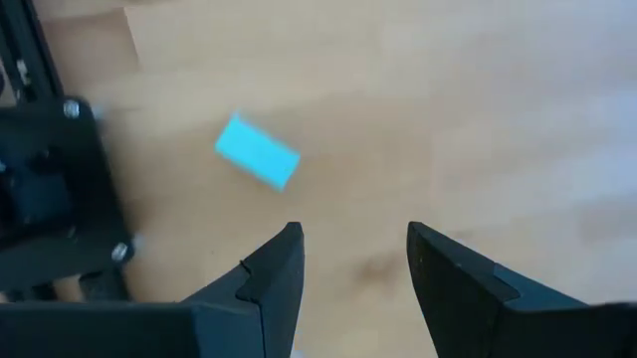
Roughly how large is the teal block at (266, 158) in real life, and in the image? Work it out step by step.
Physical size: about 6.3 cm
Endpoints: (222, 130), (292, 174)
Size in the image = sqrt((292 - 222)^2 + (174 - 130)^2) = 83 px
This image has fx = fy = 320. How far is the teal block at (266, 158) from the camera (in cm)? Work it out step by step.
Depth = focal length * physical size / size in the image = 320 * 6.3 / 83 = 24.3 cm
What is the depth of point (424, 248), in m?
0.090
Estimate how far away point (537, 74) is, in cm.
27.7
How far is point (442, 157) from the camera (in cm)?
27.8
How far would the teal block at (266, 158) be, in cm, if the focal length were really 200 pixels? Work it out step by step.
Depth = focal length * physical size / size in the image = 200 * 6.3 / 83 = 15.2 cm
